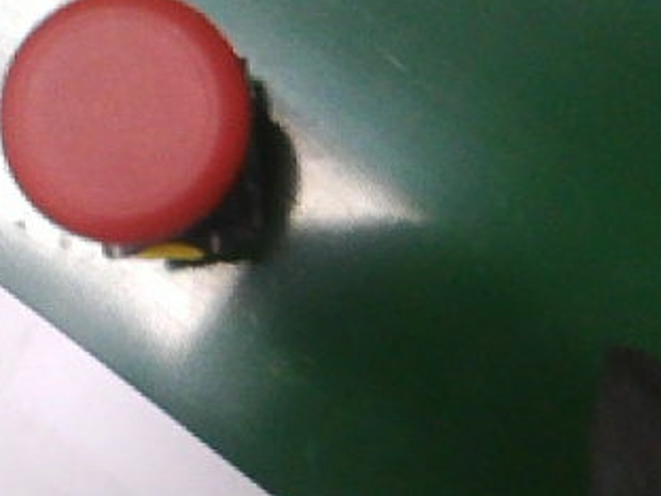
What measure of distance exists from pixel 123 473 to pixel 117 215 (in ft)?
0.544

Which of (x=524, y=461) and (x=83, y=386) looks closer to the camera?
(x=524, y=461)

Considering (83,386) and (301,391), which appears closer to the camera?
(301,391)

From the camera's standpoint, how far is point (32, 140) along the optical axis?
5.72 inches

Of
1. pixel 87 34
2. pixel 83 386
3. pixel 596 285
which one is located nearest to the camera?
pixel 87 34

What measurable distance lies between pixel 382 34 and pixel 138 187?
9.3cm

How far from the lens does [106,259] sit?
22.3cm

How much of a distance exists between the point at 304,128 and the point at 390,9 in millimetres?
31

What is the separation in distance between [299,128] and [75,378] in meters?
0.117

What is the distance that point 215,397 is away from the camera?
22.2cm

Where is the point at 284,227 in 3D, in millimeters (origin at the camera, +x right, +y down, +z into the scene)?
(-10, -4, 222)

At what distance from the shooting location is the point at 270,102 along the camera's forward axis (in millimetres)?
222

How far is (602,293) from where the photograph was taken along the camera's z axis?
0.220 m

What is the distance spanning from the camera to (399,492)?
221 mm

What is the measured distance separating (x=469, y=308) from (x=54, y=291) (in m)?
0.088

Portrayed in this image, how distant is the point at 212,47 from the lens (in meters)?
0.147

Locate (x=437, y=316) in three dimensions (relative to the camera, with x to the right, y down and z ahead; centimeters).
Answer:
(2.2, 1.4, 22.1)

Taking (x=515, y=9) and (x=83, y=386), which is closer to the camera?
(x=515, y=9)

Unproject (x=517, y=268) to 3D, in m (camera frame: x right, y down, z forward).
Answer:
(0.038, 0.004, 0.221)

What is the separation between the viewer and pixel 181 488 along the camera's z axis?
11.57 inches

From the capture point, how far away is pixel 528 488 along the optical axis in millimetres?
220

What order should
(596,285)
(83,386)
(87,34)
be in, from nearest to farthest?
(87,34) → (596,285) → (83,386)

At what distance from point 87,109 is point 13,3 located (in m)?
0.094
